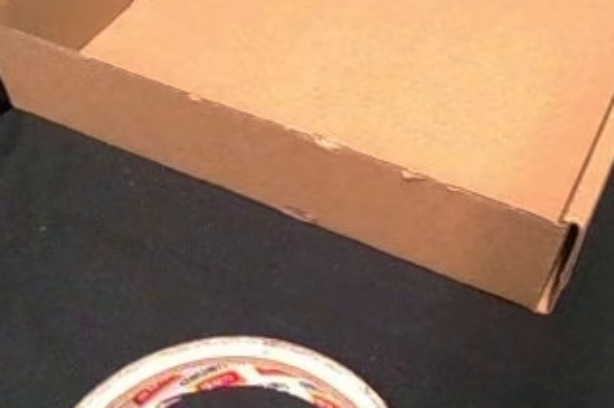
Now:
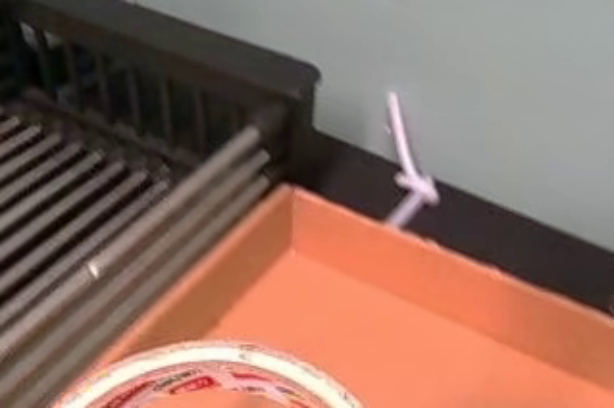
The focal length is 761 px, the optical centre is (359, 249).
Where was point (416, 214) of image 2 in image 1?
out of view
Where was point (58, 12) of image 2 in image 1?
out of view
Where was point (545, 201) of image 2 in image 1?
out of view
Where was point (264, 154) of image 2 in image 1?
out of view
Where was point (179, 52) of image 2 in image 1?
out of view
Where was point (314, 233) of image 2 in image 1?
out of view
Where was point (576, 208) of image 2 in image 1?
out of view
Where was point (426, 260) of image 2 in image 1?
out of view
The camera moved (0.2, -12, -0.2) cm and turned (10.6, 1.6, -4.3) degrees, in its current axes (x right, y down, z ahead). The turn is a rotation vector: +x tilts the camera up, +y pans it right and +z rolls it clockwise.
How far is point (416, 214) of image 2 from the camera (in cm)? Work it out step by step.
Same point in image 1: out of view, so can't triangulate
Depth ≈ 43.6 cm
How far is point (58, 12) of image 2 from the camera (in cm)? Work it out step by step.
Same point in image 1: out of view, so can't triangulate
Depth ≈ 40.3 cm
